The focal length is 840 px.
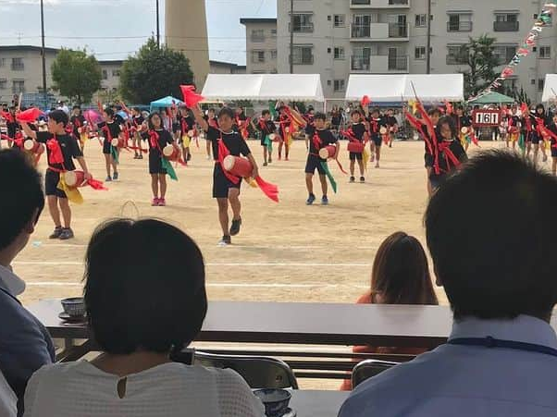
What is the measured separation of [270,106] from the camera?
131 ft

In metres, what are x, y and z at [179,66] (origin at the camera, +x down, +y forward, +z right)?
(-8.77, 53.02, -6.02)

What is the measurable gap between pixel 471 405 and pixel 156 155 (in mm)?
11574

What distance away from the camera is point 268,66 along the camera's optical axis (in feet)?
217

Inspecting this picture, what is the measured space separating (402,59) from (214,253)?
45.5 meters

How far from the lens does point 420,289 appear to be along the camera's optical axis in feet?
11.4

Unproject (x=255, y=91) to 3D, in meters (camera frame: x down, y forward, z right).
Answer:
(-4.88, 35.77, -0.92)

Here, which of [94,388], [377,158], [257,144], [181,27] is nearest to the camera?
[94,388]

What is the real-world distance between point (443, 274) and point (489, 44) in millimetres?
49235

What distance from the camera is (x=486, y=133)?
36472mm

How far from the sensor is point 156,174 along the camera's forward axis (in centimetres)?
1284

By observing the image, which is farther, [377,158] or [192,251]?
[377,158]

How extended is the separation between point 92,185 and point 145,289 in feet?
33.4

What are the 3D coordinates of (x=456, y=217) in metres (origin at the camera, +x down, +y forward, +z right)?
(0.01, 1.14, 0.24)

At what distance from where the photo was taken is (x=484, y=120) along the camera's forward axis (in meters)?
34.4

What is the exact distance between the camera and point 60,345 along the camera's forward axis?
3.77 m

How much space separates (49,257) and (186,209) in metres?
4.17

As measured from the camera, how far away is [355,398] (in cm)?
116

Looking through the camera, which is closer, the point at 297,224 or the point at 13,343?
the point at 13,343

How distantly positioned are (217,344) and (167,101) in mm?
37735

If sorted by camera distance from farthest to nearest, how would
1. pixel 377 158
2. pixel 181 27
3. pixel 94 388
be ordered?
1. pixel 181 27
2. pixel 377 158
3. pixel 94 388

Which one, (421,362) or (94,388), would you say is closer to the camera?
(421,362)

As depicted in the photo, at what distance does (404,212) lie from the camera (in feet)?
40.9
